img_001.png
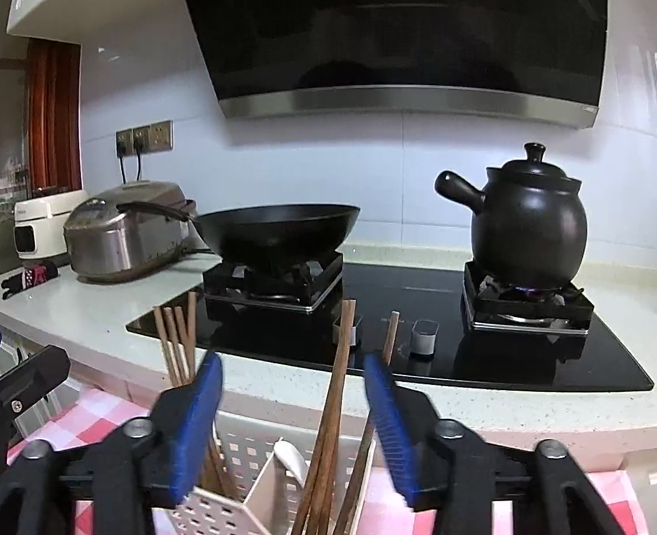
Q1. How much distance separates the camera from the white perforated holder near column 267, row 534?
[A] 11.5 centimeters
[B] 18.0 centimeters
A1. B

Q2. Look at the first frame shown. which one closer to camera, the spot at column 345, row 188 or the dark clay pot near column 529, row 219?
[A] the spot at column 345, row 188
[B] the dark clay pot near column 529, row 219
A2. B

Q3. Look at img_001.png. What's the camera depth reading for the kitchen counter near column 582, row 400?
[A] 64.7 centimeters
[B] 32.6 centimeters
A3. B

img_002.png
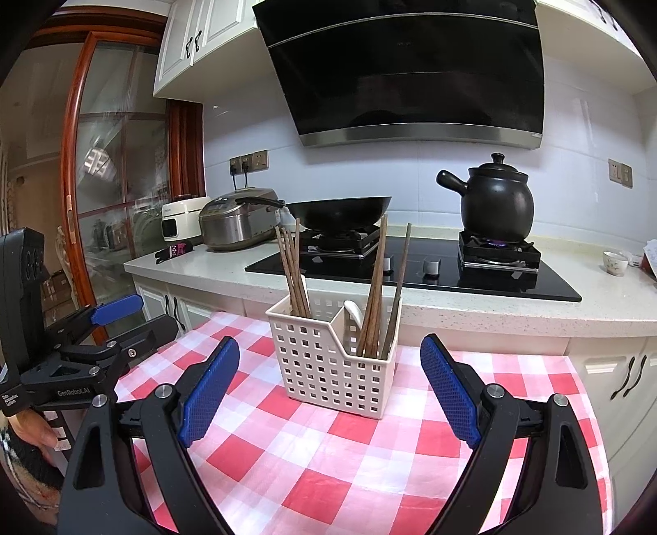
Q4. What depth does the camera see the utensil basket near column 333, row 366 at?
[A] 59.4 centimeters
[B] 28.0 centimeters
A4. B

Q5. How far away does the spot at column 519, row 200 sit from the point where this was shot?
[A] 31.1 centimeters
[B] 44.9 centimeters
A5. B

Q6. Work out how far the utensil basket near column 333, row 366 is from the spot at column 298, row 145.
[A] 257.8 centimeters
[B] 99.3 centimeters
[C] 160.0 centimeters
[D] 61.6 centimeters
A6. B

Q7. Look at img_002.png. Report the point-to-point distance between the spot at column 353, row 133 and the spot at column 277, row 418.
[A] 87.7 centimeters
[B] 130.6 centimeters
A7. A

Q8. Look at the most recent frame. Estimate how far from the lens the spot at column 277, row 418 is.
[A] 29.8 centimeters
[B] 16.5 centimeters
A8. A

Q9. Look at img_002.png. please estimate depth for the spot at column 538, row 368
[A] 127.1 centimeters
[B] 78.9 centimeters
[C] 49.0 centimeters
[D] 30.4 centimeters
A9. D

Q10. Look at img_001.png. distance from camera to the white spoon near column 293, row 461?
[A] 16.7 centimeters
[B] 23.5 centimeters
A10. B

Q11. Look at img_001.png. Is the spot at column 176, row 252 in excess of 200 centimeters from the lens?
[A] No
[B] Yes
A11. A

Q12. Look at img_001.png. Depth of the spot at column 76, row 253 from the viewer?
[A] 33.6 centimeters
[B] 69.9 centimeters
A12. B

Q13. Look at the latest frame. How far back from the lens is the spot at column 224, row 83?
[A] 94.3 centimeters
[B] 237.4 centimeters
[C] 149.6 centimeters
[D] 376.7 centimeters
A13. A

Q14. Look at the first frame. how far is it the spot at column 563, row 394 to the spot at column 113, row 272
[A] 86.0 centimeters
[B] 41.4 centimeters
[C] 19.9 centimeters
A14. A

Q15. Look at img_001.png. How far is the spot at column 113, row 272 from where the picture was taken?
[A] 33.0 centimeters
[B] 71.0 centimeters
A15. B

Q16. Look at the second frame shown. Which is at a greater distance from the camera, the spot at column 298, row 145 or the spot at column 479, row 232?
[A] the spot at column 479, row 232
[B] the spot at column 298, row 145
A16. B

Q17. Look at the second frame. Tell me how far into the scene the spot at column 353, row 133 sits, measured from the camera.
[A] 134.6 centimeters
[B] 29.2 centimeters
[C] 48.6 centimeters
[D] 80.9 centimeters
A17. D

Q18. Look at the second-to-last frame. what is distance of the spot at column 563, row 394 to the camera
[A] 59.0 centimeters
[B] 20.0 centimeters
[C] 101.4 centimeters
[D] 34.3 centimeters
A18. D

